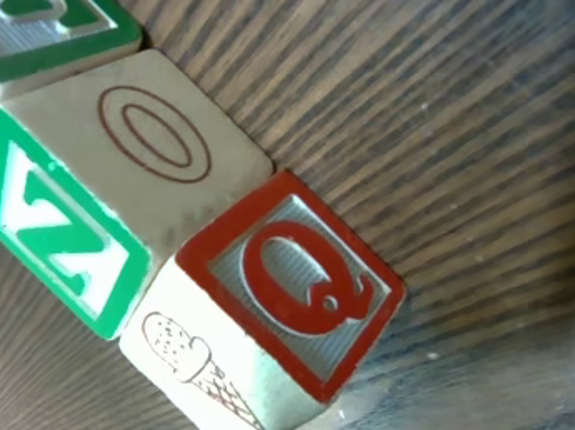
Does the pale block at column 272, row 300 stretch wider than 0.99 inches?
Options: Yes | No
Yes

